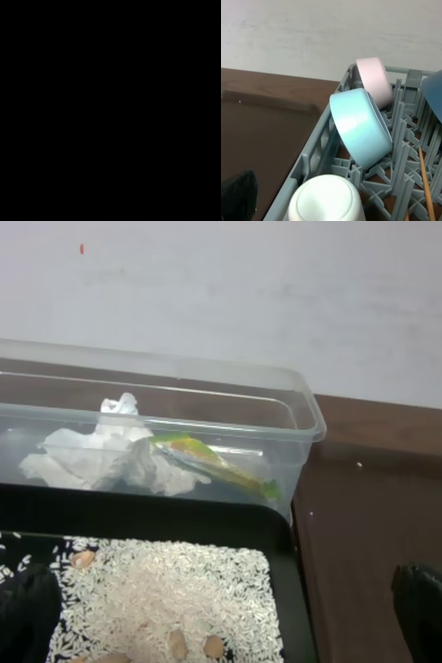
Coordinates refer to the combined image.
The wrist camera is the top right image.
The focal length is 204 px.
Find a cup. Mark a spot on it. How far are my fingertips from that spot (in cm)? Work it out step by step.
Where the fingertips would meet: pixel (353, 185), depth ≈ 9.5 cm
Cup: pixel (322, 201), depth ≈ 15.8 cm
Forward = object depth − fingertip depth = 15.8 − 9.5 = 6.3 cm
Right of the fingertips ≈ -2.4 cm
Down from the fingertips ≈ 3.6 cm
Distance = √(forward² + right² + down²) = √(6.3² + (-2.4)² + 3.6²) = 7.6 cm
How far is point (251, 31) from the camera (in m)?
0.597
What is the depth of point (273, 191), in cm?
27.7
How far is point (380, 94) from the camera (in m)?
0.394
